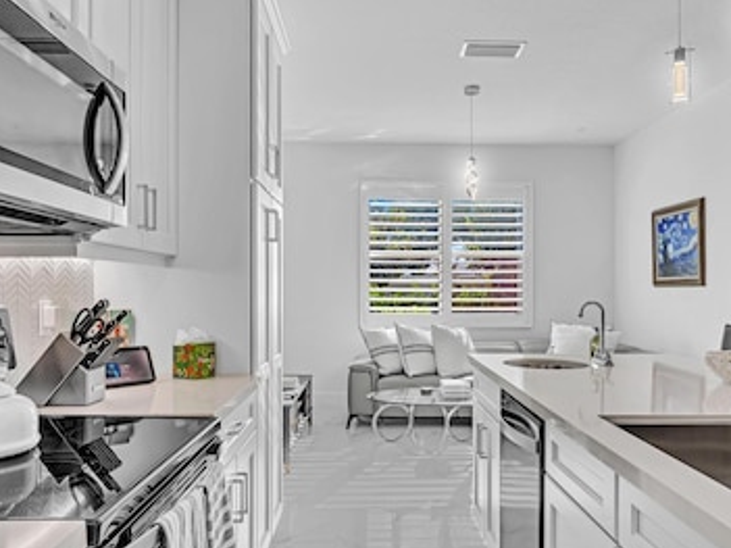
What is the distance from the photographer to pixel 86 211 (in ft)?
5.66

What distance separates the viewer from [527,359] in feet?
11.8

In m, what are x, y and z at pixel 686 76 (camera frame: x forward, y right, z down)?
(3.09, 1.25, -0.77)

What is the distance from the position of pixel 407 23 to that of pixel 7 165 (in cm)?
318

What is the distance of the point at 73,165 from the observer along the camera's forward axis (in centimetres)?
168

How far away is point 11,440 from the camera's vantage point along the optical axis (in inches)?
60.2

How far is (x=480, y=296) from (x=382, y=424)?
5.48 feet

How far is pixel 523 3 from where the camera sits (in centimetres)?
390

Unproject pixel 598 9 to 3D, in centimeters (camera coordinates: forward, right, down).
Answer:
(398, 116, -132)

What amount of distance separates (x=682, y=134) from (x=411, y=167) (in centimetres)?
249

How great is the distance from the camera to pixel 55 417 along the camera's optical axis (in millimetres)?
2114

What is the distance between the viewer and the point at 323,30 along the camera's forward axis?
4.33 metres

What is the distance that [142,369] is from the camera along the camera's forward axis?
2.84m

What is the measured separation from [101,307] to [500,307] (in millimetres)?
5495

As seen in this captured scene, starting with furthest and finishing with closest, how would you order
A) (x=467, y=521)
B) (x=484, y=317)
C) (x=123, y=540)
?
(x=484, y=317) > (x=467, y=521) > (x=123, y=540)

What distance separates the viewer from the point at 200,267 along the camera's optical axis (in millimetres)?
3078

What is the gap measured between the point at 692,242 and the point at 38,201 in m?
5.40

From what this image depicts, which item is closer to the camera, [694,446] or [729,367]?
[694,446]

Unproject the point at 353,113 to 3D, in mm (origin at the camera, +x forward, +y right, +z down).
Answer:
(6348, -97, -1271)

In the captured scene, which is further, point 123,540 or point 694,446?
point 694,446

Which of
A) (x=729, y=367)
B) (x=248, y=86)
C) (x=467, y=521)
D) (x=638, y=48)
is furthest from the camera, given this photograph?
(x=638, y=48)

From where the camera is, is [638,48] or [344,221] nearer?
[638,48]

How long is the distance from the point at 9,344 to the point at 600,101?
490 centimetres
